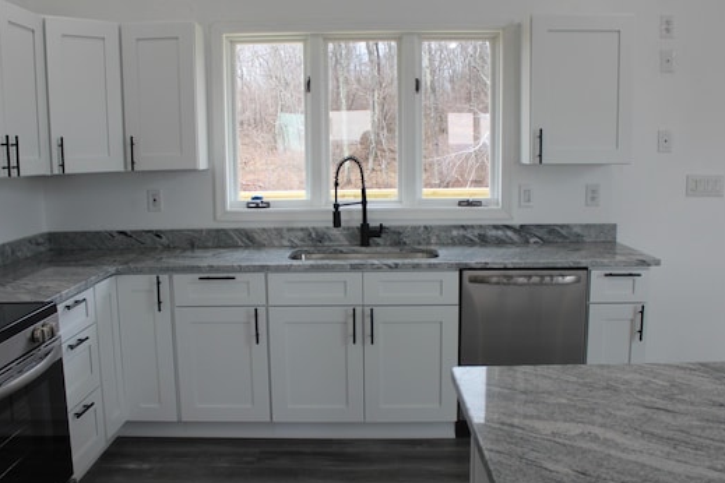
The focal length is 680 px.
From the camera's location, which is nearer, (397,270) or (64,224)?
(397,270)

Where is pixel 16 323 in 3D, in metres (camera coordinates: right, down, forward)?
(-1.10, 0.26, 2.16)

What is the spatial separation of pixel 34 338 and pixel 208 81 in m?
1.81

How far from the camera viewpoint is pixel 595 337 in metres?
3.16

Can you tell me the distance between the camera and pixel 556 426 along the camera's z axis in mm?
1342

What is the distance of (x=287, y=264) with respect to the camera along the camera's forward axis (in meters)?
3.15

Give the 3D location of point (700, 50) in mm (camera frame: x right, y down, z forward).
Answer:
(1754, -989, 3581)

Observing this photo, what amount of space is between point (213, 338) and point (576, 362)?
170 centimetres

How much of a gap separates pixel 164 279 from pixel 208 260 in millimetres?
228

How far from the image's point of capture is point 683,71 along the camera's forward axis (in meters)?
3.59

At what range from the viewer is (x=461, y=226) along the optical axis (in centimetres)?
368

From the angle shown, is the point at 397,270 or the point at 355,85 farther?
the point at 355,85

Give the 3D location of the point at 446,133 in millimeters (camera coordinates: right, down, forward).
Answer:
(458, -591, 3747)

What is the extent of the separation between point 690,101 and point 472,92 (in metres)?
1.13

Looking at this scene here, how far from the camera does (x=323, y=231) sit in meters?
3.69

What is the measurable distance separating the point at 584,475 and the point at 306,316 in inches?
84.4

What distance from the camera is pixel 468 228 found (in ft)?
12.1

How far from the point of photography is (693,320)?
3.74m

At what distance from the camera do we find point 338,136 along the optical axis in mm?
3763

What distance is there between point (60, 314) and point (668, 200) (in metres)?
3.03
